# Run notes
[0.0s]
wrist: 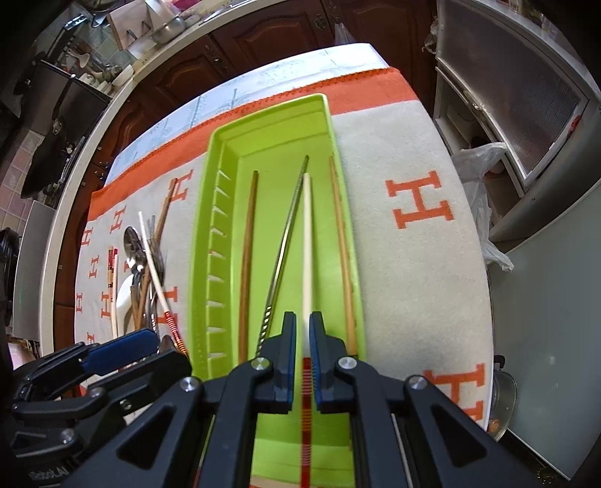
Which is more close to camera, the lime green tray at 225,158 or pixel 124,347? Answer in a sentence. Of the lime green tray at 225,158 and pixel 124,347, the camera is closer to pixel 124,347.
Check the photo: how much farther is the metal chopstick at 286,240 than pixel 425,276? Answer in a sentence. The front-to-back separation from pixel 425,276 back to the metal chopstick at 286,240 is 38 mm.
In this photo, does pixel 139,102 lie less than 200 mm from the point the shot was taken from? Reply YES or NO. NO
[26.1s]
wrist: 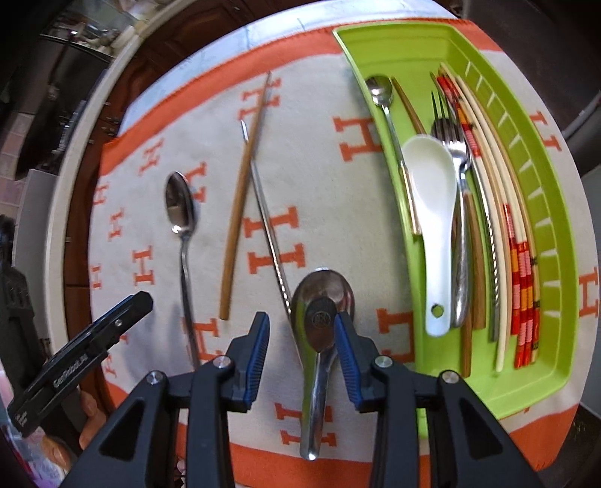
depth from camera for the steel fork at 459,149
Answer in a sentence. The camera is separated from the steel fork at 459,149 by 113 mm.
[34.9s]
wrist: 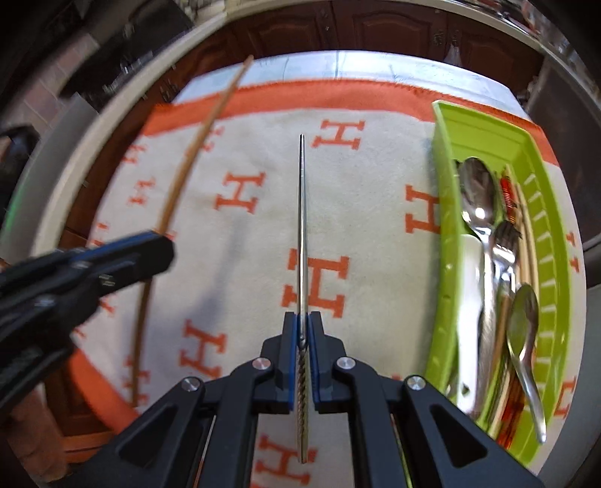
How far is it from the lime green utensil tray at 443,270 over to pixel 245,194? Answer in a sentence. Going straight from the lime green utensil tray at 443,270 to pixel 245,194 covers 171 mm.
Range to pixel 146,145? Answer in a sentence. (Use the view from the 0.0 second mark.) In camera coordinates, pixel 146,145 has a depth of 346 mm.
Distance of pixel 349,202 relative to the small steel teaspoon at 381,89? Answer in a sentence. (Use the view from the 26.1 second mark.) The distance of the small steel teaspoon at 381,89 from pixel 349,202 is about 98 mm.
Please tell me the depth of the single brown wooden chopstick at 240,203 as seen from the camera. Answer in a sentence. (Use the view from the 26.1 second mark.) The distance from the camera to the single brown wooden chopstick at 240,203 comes out to 169 mm.
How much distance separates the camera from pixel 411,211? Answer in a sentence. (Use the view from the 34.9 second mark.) Measured from the camera, pixel 411,211 is 158 mm away.
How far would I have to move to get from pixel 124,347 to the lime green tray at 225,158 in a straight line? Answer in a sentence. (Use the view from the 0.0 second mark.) The actual distance between pixel 124,347 and the lime green tray at 225,158 is close to 185 mm.
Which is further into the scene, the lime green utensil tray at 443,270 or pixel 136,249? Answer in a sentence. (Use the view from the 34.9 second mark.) Between the lime green utensil tray at 443,270 and pixel 136,249, the object deeper in the scene is the lime green utensil tray at 443,270.
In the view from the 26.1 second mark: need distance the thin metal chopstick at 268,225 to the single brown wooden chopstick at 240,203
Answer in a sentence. The segment joining the thin metal chopstick at 268,225 and the single brown wooden chopstick at 240,203 has a length of 31 mm.
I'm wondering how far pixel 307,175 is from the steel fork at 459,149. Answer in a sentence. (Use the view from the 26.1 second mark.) As the crow flies, the steel fork at 459,149 to pixel 307,175 is 110 mm.
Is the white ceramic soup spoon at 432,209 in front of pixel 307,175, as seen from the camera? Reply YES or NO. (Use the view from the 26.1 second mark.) YES
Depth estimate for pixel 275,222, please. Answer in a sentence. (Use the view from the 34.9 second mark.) Seen from the camera, pixel 275,222 lies at a depth of 180 mm.
